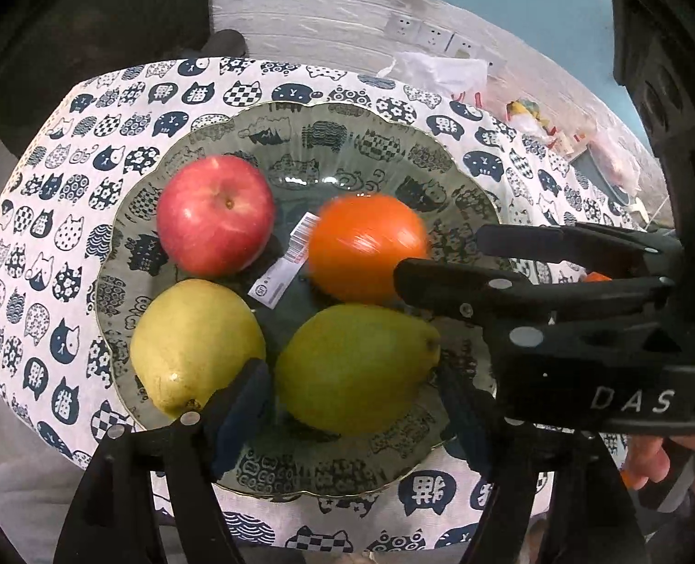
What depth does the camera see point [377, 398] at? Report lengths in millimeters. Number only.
95

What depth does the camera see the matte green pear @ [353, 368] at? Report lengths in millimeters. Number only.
95

